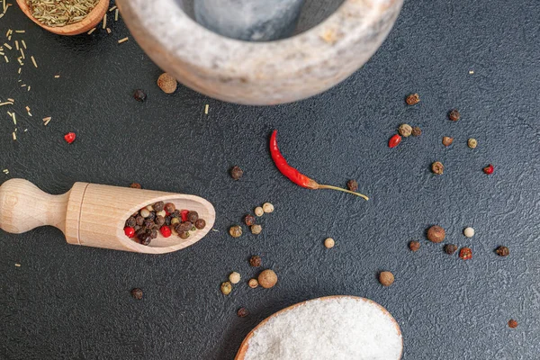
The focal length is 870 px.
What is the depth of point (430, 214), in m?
0.360
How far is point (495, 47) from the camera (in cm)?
36.1
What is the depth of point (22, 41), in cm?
35.9
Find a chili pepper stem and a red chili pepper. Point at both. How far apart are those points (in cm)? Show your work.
Chili pepper stem: at (342, 190), depth ~ 35.7 cm
Red chili pepper: at (298, 174), depth ~ 35.3 cm
Gap across the image ~ 1.9 cm
Depth gap = 35.7 - 35.3 = 0.4 cm
Total distance = sqrt(gap across the image**2 + depth gap**2) = sqrt(1.9**2 + 0.4**2) = 1.9 cm
